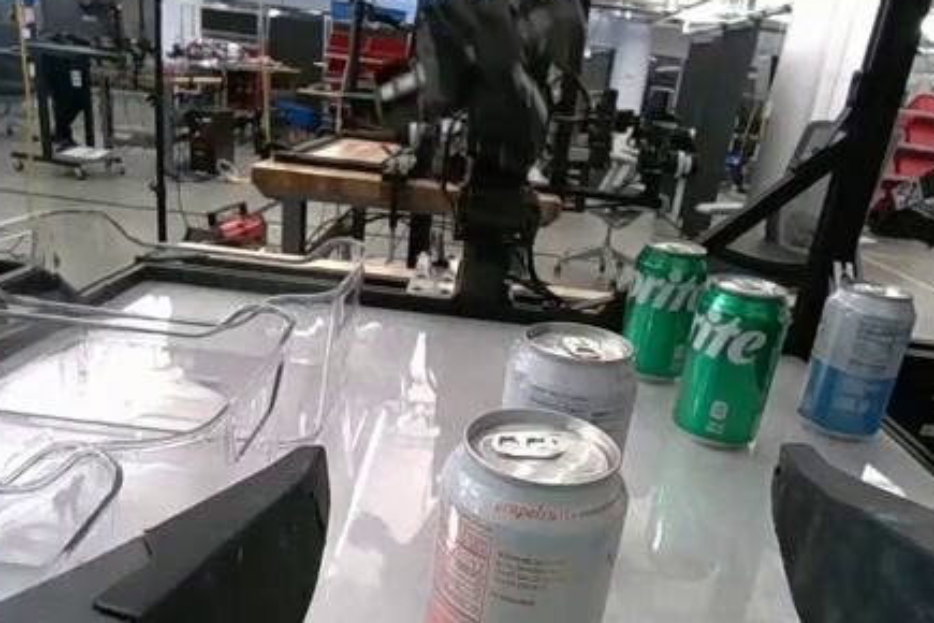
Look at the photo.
If a cover slid in from the right edge of the image, would the green can at 739,310 be hidden after or before the silver-topped can at 567,374? Format: JSON -> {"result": "before"}
Which horizontal direction in the image must a gripper holding the silver-topped can at 567,374 go to deliver it to the green can at 739,310, left or right? Format: JSON -> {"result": "right"}
